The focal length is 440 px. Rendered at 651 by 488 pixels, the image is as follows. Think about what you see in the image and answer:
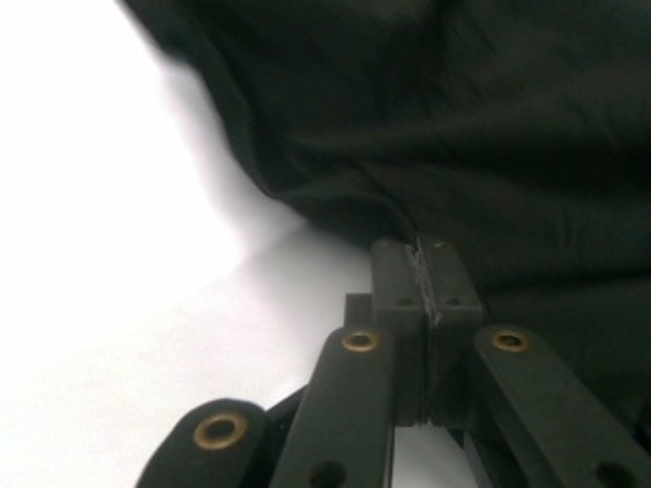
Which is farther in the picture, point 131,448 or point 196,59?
point 196,59

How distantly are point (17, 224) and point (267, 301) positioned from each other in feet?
0.216

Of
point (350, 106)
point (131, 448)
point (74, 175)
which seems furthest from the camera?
point (350, 106)

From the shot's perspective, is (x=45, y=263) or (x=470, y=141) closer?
(x=45, y=263)

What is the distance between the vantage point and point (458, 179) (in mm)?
157

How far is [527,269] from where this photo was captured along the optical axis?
14.0 centimetres

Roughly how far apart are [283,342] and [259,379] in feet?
0.037

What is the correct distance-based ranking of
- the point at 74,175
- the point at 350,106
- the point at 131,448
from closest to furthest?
the point at 131,448 < the point at 74,175 < the point at 350,106

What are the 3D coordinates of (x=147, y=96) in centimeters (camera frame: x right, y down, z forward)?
(-5.6, -4.7, 14.5)

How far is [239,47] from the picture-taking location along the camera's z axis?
15.6 cm

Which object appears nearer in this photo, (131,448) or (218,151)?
(131,448)

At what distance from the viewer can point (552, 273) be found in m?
0.143

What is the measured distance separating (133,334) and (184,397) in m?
0.020

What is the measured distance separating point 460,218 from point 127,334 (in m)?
0.104

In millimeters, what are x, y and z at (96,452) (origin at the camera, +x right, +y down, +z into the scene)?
(-50, 46, 101)

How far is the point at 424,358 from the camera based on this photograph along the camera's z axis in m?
0.080

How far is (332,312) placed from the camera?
4.99 inches

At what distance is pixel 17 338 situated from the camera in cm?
10.8

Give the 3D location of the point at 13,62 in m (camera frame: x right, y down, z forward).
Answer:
(-0.092, -0.054, 0.140)

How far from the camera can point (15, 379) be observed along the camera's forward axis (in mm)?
104

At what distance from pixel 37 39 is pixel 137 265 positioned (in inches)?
3.29

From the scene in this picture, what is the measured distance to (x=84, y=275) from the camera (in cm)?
11.7

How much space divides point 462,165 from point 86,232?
122 millimetres
